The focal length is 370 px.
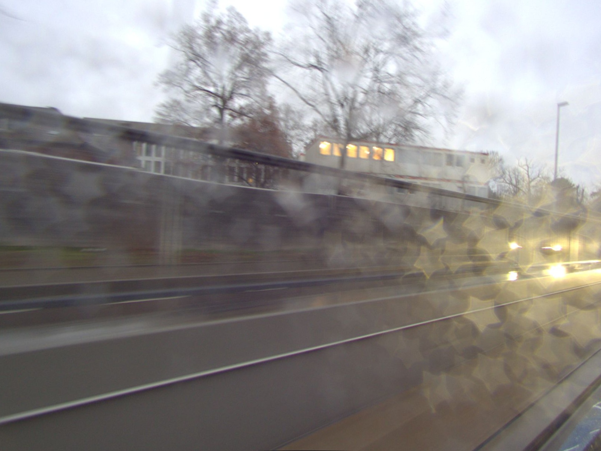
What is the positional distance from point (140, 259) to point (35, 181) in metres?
2.91

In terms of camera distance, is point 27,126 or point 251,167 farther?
point 251,167

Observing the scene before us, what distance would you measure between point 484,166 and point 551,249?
107 ft

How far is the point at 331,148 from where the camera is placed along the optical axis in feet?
106

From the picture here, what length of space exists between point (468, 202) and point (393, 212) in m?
21.6

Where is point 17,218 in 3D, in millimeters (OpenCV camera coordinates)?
(-6357, -160, 8483)

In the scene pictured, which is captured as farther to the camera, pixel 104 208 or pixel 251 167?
pixel 251 167

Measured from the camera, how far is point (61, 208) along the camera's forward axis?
901 centimetres

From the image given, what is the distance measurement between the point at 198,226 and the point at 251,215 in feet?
6.12

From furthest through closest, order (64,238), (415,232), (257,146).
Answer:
(257,146) > (415,232) > (64,238)

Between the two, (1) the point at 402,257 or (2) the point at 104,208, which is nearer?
(2) the point at 104,208

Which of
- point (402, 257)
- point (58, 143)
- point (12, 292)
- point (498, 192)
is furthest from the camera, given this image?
point (498, 192)

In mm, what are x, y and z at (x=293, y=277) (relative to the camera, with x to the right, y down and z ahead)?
(-170, 1229, 9112)

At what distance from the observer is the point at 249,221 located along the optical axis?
12.3 m

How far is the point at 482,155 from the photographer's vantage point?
35486 mm

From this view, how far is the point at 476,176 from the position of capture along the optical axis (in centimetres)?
3534

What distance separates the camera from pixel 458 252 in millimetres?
19432

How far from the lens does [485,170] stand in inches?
1398

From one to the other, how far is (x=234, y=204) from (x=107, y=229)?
148 inches

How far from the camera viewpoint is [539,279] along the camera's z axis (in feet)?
17.7

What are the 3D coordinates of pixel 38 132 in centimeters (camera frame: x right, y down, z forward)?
(-2168, -741, 3113)

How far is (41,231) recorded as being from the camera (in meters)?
8.76

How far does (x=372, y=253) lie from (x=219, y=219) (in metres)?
6.33
